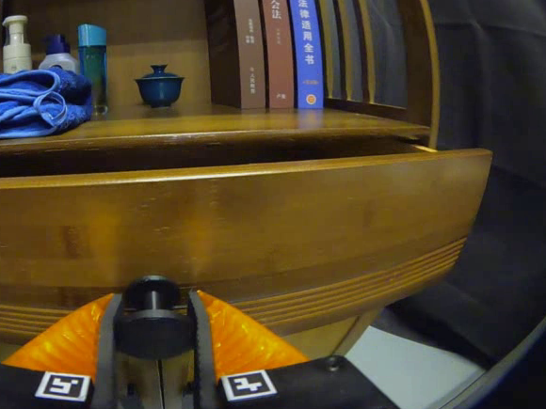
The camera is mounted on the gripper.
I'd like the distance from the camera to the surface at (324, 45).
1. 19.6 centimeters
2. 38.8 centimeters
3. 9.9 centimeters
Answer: 2
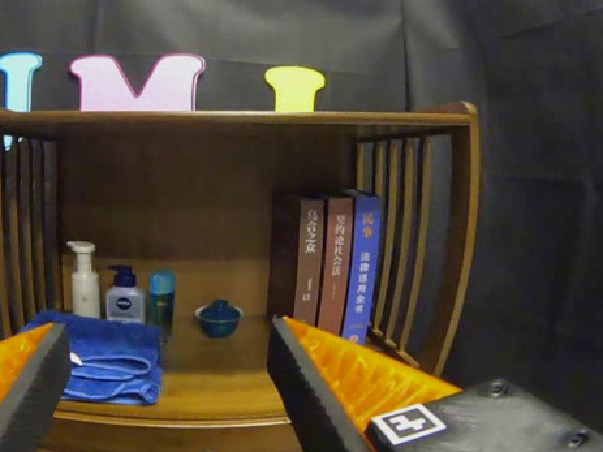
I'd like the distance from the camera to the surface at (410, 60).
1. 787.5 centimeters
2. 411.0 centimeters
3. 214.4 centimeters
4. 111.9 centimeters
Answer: 4
